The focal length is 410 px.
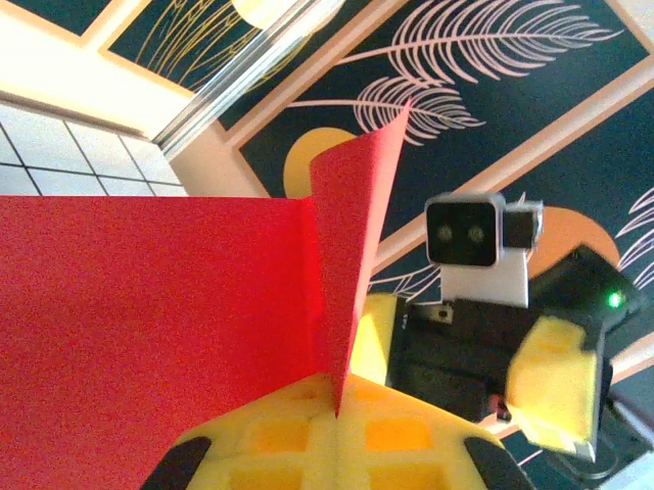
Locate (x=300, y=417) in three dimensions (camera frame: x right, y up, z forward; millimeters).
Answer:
(-4, -30, 72)

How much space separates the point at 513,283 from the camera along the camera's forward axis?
0.23 metres

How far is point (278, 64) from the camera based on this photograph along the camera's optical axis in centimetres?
75.8

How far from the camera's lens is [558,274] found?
281 millimetres

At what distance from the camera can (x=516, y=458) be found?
62.6 centimetres

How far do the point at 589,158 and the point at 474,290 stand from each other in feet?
1.74

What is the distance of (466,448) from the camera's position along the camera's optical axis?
2.40 inches

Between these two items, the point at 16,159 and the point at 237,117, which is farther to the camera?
the point at 237,117

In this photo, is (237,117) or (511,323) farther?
(237,117)

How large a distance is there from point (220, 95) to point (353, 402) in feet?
2.57

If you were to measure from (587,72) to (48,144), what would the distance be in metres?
0.78

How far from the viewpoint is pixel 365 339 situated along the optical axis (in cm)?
21.0

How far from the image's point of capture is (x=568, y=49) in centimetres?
62.3

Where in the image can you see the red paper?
(152,307)

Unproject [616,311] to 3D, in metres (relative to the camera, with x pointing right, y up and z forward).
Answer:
(0.189, -0.042, 0.260)

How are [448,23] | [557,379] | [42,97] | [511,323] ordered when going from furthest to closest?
[448,23], [42,97], [511,323], [557,379]

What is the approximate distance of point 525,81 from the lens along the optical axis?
2.109 feet

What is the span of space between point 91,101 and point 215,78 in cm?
22.4
